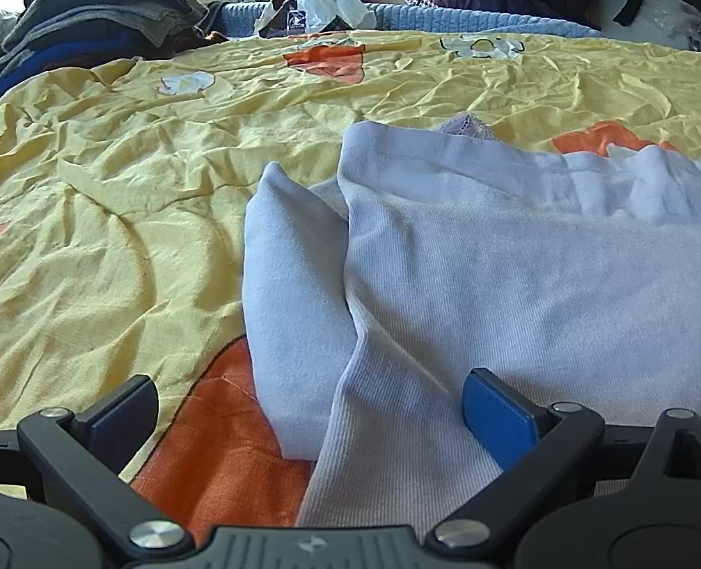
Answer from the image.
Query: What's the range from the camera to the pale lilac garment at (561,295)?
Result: 18 cm
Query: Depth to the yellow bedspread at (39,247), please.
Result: 24 cm
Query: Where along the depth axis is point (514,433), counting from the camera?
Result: 11 cm
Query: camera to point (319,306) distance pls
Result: 17 cm
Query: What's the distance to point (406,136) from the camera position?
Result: 27 cm
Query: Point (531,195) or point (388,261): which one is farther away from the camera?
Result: point (531,195)
